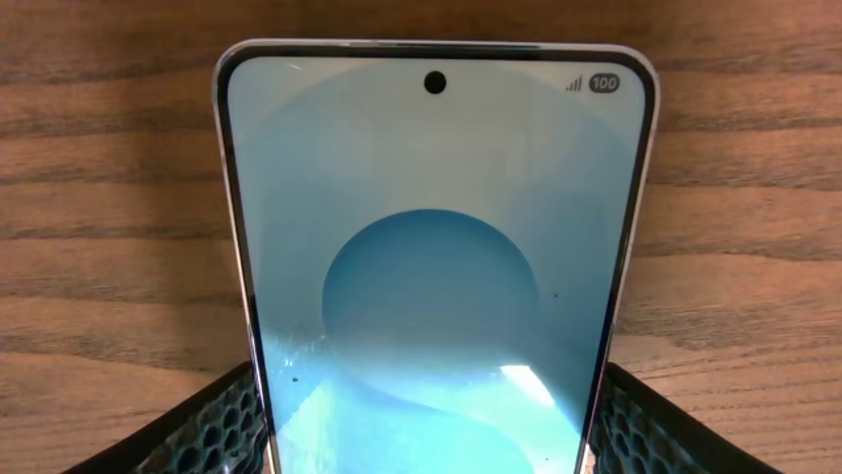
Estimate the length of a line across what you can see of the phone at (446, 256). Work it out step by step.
Actual size ≈ 6.9 cm
Edge pixels: (238, 256), (626, 256)
Size in pixels = 626 - 238 = 388 px
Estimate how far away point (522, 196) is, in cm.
7.1
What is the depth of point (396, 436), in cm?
9.1
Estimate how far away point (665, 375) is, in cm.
9.5
